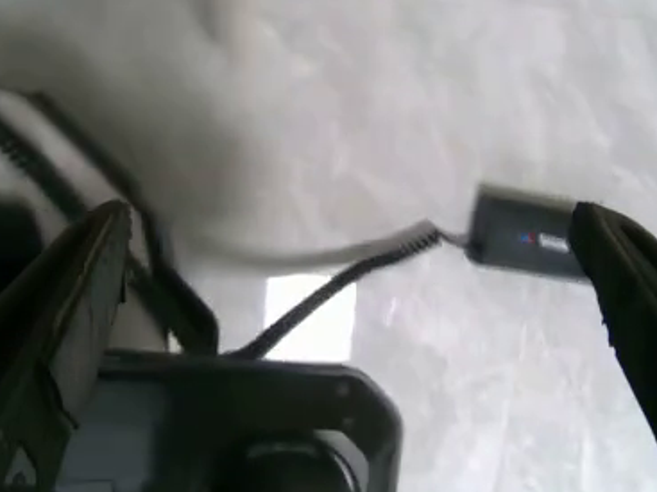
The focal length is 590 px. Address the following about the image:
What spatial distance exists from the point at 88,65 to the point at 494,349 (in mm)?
662

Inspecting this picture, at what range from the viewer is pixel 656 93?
0.814 meters

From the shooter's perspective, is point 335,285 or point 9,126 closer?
point 9,126

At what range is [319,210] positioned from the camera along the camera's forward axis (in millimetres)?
782

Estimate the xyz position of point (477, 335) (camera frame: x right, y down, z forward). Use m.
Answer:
(0.207, 0.125, 0.838)

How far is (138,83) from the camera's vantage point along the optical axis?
72.4 cm

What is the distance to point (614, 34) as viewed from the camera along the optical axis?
794 mm

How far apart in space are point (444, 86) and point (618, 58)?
0.245 meters

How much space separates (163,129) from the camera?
737 mm

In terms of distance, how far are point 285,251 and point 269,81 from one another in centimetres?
22.2

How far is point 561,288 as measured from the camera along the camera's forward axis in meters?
0.841

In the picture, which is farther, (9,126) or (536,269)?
(536,269)

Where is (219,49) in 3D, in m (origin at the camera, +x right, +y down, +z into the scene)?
(-0.139, -0.249, 0.731)

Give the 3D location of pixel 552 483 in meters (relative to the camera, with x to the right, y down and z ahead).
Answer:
(0.331, 0.354, 0.891)

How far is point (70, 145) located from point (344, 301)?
0.426 metres

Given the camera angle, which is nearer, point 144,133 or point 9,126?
point 9,126

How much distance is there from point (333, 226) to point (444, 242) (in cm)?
15.4

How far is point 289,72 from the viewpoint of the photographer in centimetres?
74.7

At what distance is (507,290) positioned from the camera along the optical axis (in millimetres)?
831

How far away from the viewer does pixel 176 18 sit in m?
0.717

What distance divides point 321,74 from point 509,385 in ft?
1.676
